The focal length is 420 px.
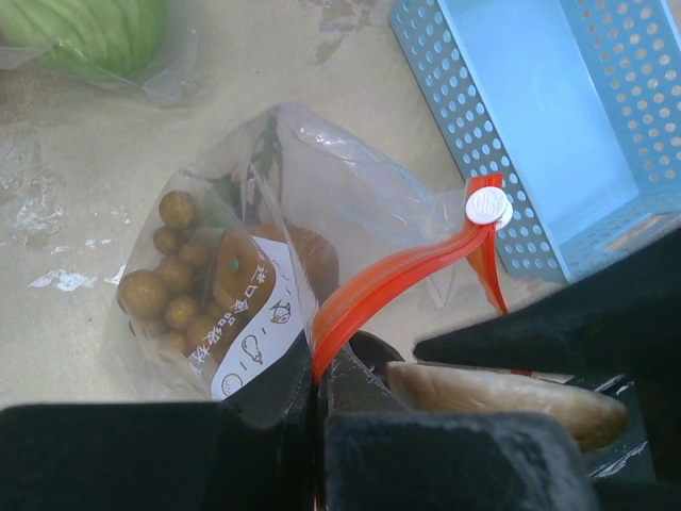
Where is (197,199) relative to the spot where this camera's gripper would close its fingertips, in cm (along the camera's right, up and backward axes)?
(-10.4, 7.0, -16.3)

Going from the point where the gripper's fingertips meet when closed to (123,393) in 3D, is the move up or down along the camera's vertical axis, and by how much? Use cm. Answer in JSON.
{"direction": "down", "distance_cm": 7.5}

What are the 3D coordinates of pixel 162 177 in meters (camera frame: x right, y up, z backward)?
(-0.141, 0.063, -0.316)

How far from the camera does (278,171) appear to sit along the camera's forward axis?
33.5 centimetres

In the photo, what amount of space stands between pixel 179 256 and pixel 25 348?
12.6 centimetres

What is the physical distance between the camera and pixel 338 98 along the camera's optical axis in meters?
0.36

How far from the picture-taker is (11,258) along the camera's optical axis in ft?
0.94

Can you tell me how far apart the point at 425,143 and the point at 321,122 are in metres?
0.10

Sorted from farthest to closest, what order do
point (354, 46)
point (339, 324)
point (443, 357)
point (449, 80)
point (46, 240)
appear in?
point (354, 46) → point (449, 80) → point (46, 240) → point (443, 357) → point (339, 324)

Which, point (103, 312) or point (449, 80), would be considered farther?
point (449, 80)

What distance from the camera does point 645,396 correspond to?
0.14m

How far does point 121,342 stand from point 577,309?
30.3cm

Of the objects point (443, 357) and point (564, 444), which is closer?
point (564, 444)

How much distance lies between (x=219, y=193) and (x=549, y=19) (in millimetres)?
375

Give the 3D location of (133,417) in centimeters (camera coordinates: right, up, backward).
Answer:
(-1.7, -1.2, -3.2)

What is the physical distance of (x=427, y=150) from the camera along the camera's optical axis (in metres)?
0.38

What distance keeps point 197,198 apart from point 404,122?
0.632 ft

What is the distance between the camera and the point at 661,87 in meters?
0.38

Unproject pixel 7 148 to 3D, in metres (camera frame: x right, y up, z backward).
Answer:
(-0.239, 0.078, -0.289)

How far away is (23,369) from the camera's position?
0.942ft

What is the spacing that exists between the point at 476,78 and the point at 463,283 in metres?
0.17

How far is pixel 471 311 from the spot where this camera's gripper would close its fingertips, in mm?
269

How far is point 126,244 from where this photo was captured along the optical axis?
30.8cm

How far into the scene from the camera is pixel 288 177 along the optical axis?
0.34 metres

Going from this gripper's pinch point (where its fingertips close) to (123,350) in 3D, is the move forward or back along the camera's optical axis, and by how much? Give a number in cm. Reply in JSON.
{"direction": "forward", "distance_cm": 15.6}

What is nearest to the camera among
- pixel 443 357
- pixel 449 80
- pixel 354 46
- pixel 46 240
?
pixel 443 357

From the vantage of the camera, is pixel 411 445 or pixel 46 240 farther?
pixel 46 240
